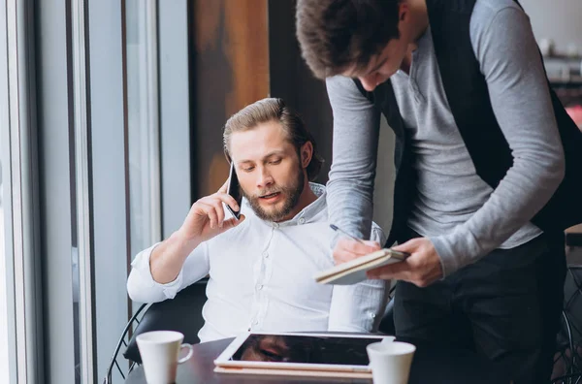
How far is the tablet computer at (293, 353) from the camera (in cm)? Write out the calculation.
Endpoints: (216, 357), (370, 363)
Physical span ≈ 28.7 cm
Span in pixels = sqrt((370 - 216)^2 + (363 - 357)^2) = 154 px
Focal length ≈ 1320 px
Distance = focal length * physical span / span in pixels = 1320 * 28.7 / 154 = 246.0 cm
